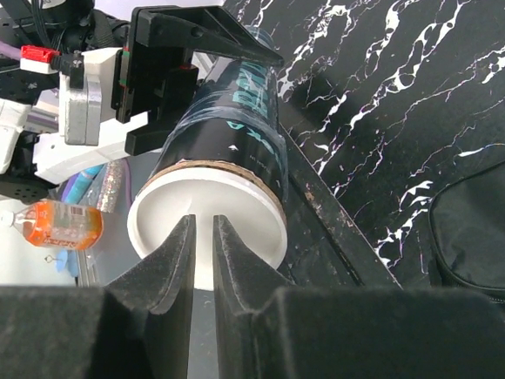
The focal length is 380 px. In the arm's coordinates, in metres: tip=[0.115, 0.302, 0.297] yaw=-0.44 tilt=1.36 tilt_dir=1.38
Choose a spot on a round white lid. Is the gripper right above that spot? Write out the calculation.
Round white lid: at (203, 192)
Where the gripper would land: (443, 275)
Error right in the picture ~ 0.005 m (measured parallel to the ground, though from here the point appears left of the landing spot)
Error up in the picture ~ 0.011 m
Picture right, in the arm's axes = (cos(yaw), sin(yaw)) = (cos(-0.44), sin(-0.44)) = (0.905, -0.426)
Picture up, in the arm's axes = (-sin(yaw), cos(yaw)) = (0.426, 0.905)
Move = error right * picture right + error up * picture up = 0.005 * (0.905, -0.426) + 0.011 * (0.426, 0.905) = (0.009, 0.008) m
Goal = tip + move = (0.115, 0.302) + (0.009, 0.008) = (0.124, 0.310) m
Length of the move = sqrt(0.009**2 + 0.008**2) = 0.012 m
Lined up (within 0.02 m)? 0.012 < 0.02, so yes
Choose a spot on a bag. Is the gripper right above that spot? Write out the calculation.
Bag: at (503, 213)
Where the gripper would land: (443, 275)
Error right in the picture ~ 0.049 m
Error up in the picture ~ 0.044 m
Picture right, in the arm's axes = (cos(yaw), sin(yaw)) = (cos(-0.44), sin(-0.44)) = (0.905, -0.426)
Picture up, in the arm's axes = (-sin(yaw), cos(yaw)) = (0.426, 0.905)
Move = error right * picture right + error up * picture up = 0.049 * (0.905, -0.426) + 0.044 * (0.426, 0.905) = (0.063, 0.019) m
Goal = tip + move = (0.115, 0.302) + (0.063, 0.019) = (0.178, 0.321) m
Length of the move = sqrt(0.063**2 + 0.019**2) = 0.066 m
Lined up (within 0.02 m)? 0.066 >= 0.02, so no
